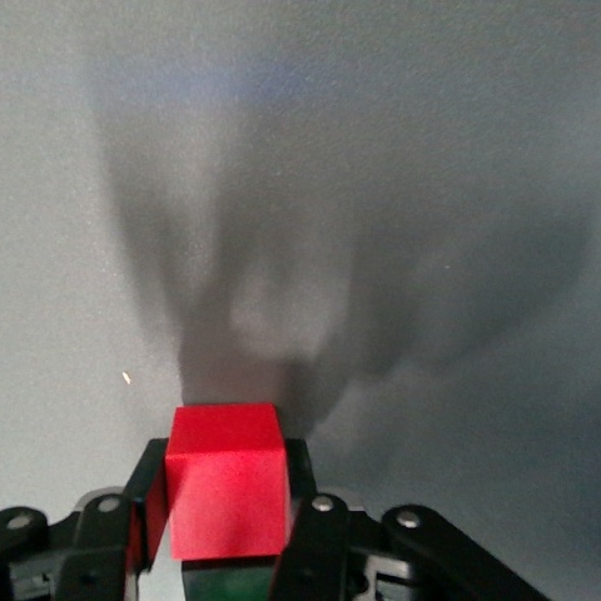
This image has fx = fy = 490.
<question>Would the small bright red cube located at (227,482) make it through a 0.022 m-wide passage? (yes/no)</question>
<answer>no</answer>
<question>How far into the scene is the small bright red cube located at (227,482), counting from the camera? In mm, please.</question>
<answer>139 mm</answer>
